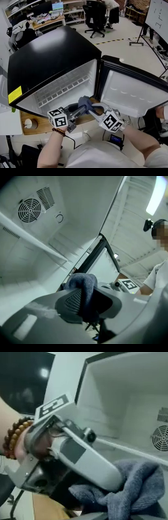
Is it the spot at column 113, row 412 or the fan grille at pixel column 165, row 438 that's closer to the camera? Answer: fan grille at pixel column 165, row 438
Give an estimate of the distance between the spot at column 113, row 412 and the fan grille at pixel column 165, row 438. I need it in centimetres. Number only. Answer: 19.5
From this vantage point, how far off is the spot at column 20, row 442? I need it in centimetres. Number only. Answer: 19.4
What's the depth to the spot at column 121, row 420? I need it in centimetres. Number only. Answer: 45.3
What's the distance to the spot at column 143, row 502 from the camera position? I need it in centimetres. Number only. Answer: 8.7
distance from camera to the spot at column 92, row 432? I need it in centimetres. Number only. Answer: 21.2
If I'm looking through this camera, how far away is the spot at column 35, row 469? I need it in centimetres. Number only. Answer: 15.4
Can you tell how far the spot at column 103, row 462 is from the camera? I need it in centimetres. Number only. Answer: 11.3
